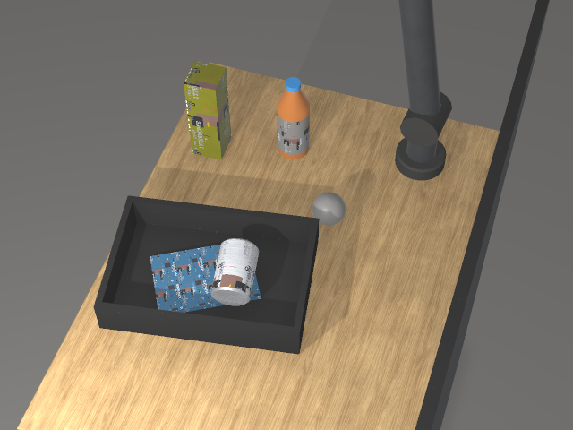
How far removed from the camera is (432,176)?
2.19 metres

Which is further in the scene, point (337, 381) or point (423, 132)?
point (423, 132)

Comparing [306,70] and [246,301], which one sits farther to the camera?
[306,70]

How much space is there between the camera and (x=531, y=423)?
2.87 metres

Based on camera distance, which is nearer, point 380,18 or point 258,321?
point 258,321

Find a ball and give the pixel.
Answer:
[329, 209]

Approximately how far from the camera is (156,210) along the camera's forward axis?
6.865 ft

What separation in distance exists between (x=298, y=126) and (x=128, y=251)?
42.5 cm

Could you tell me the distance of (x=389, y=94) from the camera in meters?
3.59

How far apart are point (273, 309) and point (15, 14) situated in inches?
88.78

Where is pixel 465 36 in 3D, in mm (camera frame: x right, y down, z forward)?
(633, -633, 3757)

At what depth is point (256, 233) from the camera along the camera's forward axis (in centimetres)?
210.1

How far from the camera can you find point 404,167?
218.6 cm

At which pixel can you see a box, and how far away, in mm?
(208, 109), 2118 mm

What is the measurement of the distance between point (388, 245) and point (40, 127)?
1.78 meters

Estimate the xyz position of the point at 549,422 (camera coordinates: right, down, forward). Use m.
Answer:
(0.711, 0.561, 2.866)

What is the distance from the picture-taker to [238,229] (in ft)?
6.89

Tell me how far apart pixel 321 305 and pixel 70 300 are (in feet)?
4.26

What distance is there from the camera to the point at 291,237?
6.872 feet
